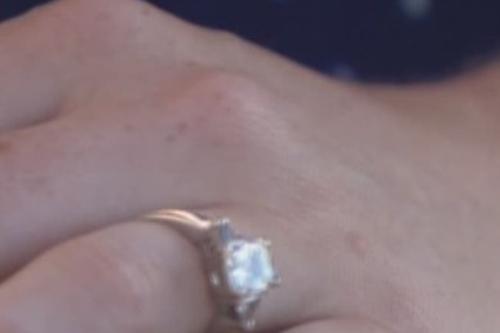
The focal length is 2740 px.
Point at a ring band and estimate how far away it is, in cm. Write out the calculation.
Position in the image: (226, 265)
Edges: (176, 209), (259, 306)
Apparent size = √((259 − 176)² + (306 − 209)²) = 128 px
True size ≈ 1.6 cm
Distance = focal length × true size ÷ apparent size = 2740 × 1.6 ÷ 128 = 34.2 cm
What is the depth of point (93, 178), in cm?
34.9
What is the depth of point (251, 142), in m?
0.357
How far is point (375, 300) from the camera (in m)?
0.356
